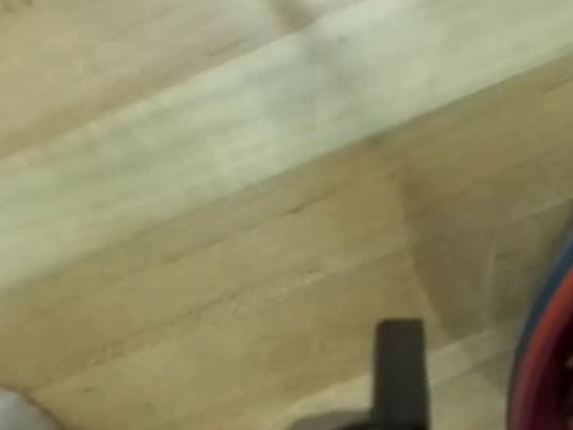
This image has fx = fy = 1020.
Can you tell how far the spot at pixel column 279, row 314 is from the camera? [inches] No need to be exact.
It's roughly 9 inches from the lens.
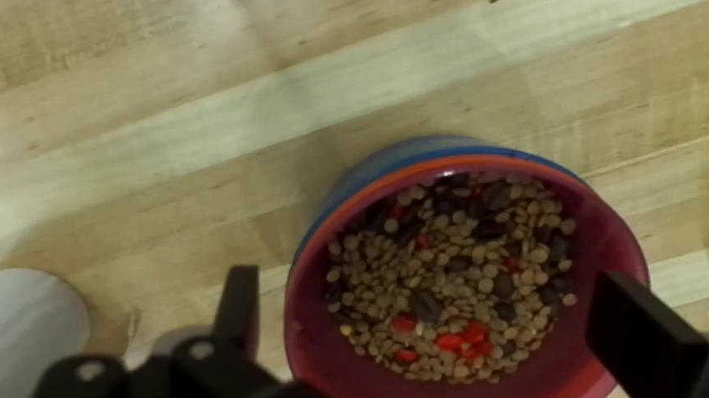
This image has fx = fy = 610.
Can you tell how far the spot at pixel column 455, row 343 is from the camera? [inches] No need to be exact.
It's roughly 10 inches from the lens.
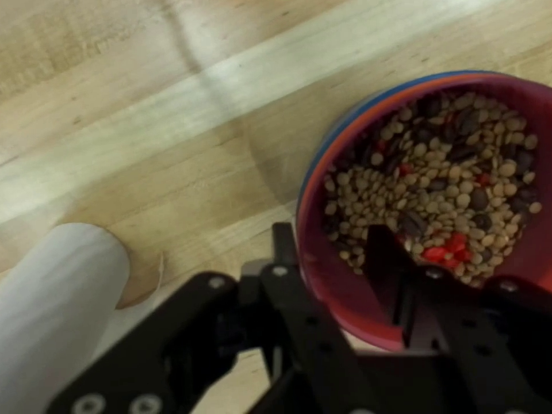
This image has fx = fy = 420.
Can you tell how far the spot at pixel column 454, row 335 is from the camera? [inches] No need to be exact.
It's roughly 4 inches from the lens.
